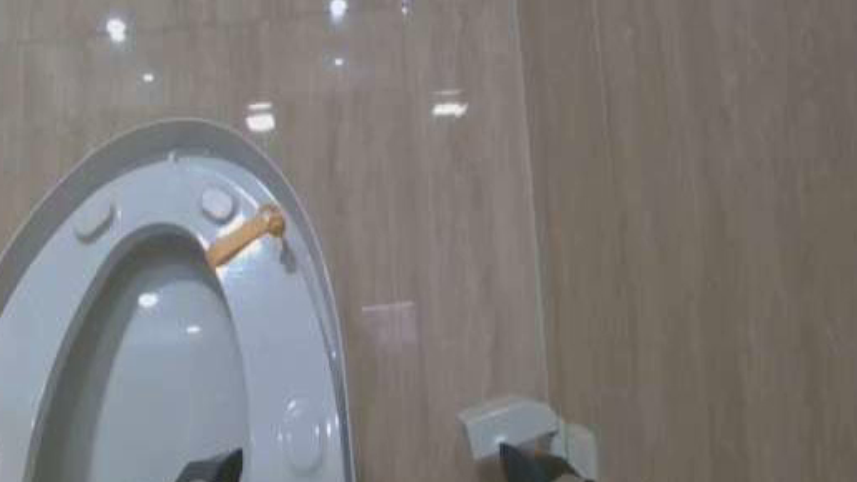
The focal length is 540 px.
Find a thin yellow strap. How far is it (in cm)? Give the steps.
Position in the image: (269, 223)
Edge pixels: (206, 252), (282, 216)
Size in the image = √((282 − 206)² + (252 − 216)²) = 84 px
Physical size ≈ 8.0 cm
Distance = focal length × physical size / size in the image = 540 × 8.0 / 84 = 51.4 cm
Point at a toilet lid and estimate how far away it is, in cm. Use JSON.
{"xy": [118, 361], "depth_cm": 55.1}
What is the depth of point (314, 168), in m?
0.843
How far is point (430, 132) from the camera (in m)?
0.848
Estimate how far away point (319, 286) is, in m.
0.513
